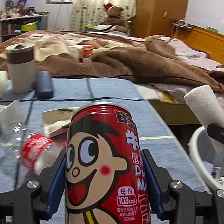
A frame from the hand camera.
between the surface at (x=162, y=29) and the red milk-drink can @ (x=106, y=167) which is further from camera
[A] the red milk-drink can @ (x=106, y=167)
[B] the surface at (x=162, y=29)

B

The surface at (x=172, y=161) vs the surface at (x=191, y=42), which is nearer the lens?
[A] the surface at (x=191, y=42)
[B] the surface at (x=172, y=161)

B

Along the viewing direction, how far away is the surface at (x=196, y=11)?
[A] 0.90m
[B] 1.59m

B

Tell me how far into the scene the surface at (x=14, y=0) sits, measured from the camera.
[A] 0.91m
[B] 1.77m
[C] 3.43m
[D] 0.47m

B

Between the surface at (x=191, y=42) and the red milk-drink can @ (x=106, y=167), what's the distance?
[A] 2.05m
[B] 1.12m
[C] 3.75m

A

Given the surface at (x=148, y=48) and the surface at (x=83, y=20), return the one closer to the camera.
[A] the surface at (x=148, y=48)
[B] the surface at (x=83, y=20)

A

